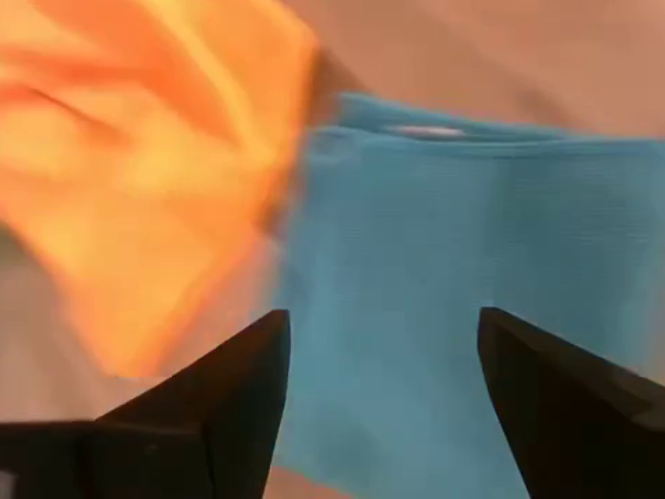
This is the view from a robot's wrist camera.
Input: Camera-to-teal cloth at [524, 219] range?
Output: 17.4 centimetres
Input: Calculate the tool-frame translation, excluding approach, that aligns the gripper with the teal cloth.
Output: right 5.8 centimetres; up 0.6 centimetres
